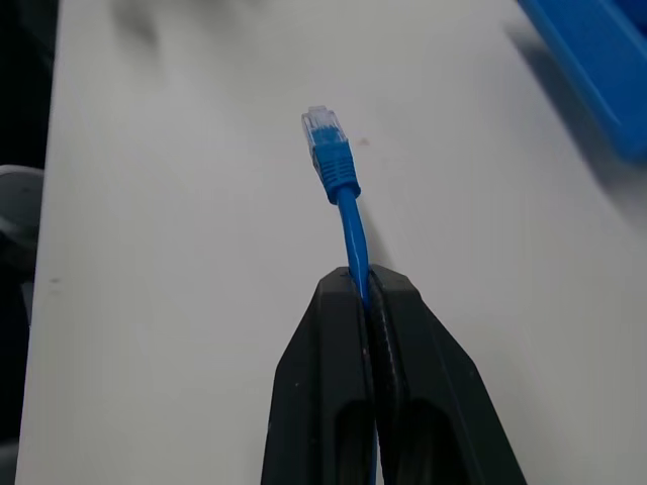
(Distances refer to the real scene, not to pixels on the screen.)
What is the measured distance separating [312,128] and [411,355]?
8.2cm

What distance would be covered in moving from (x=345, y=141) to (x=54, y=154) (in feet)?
0.616

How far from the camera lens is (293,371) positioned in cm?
6.5

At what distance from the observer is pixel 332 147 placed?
114 mm

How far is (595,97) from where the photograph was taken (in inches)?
7.00

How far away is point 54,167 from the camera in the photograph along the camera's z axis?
0.707ft

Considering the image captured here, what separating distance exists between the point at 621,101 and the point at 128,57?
267mm

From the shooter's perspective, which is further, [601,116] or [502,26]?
[502,26]

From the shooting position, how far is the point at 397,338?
68 millimetres

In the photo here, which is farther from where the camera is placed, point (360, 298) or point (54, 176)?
point (54, 176)

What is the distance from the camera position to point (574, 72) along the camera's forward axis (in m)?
0.187

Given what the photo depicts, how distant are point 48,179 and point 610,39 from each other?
0.281 metres

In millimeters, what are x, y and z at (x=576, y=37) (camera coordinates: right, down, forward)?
(121, -98, 186)

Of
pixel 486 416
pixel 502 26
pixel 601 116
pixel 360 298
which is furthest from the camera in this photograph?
pixel 502 26

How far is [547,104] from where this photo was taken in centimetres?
21.2

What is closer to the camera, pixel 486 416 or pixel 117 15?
pixel 486 416

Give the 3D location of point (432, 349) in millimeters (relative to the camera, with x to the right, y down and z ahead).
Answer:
(19, 17, 66)

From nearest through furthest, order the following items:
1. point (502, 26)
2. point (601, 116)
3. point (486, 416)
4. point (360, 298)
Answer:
point (486, 416) → point (360, 298) → point (601, 116) → point (502, 26)

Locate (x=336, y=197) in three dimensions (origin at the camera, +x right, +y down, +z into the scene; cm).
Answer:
(0.5, -1.3, 11.2)

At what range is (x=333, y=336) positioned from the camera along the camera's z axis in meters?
0.068

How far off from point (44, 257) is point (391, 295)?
0.184 metres

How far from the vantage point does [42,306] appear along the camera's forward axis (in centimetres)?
17.9

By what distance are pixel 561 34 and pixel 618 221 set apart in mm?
94
